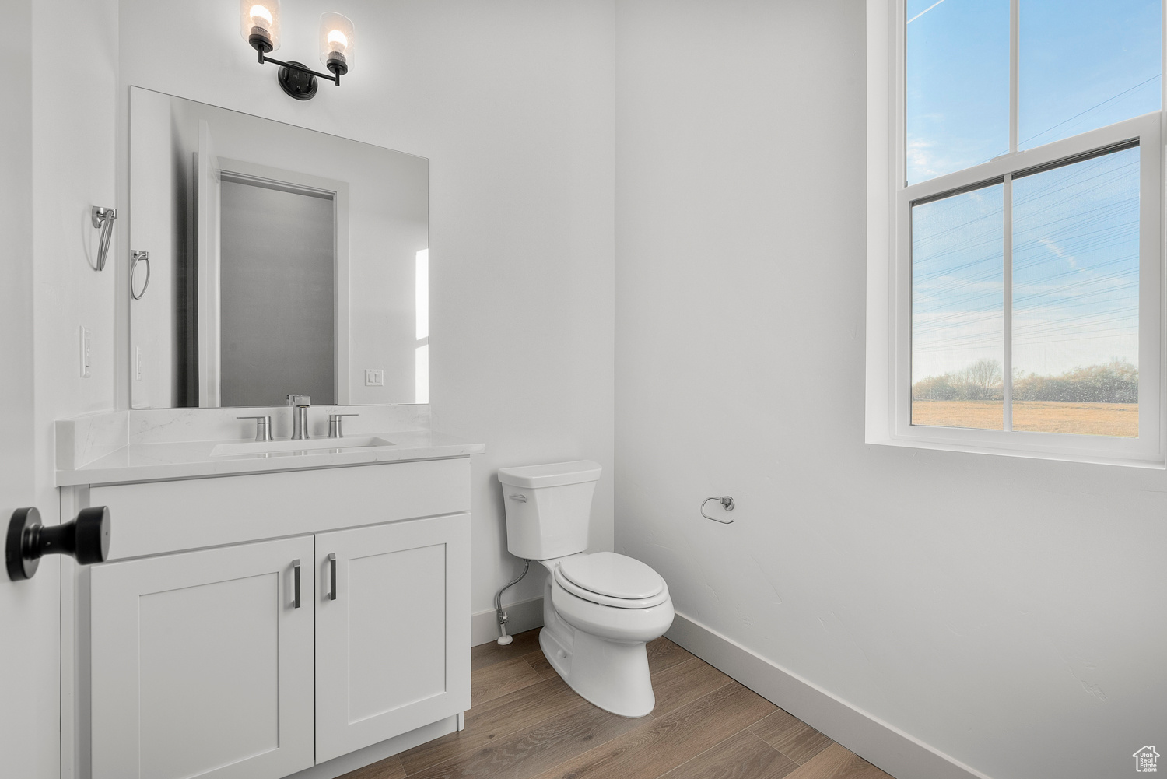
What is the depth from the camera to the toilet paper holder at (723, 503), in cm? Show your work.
Edge pixels: (699, 506), (735, 506)
Physical span parallel to the image plane ≈ 12.6 cm
Span in the image = 735 - 699 = 36 px
Focal length ≈ 540 px
Distance from the camera = focal length · physical span / span in the image = 540 · 12.6 / 36 = 189.0 cm
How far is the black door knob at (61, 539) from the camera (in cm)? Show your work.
Edge pixels: (5, 543), (109, 543)
Physical span parallel to the image plane ≈ 8.5 cm
Span in the image = 109 - 5 = 104 px
Distance from the camera = focal length · physical span / span in the image = 540 · 8.5 / 104 = 44.1 cm
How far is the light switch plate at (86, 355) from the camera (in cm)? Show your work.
Edge pixels: (85, 326), (85, 378)
Physical span parallel to the image plane ≈ 11.5 cm
Span in the image = 378 - 326 = 52 px
Distance from the camera = focal length · physical span / span in the image = 540 · 11.5 / 52 = 119.4 cm
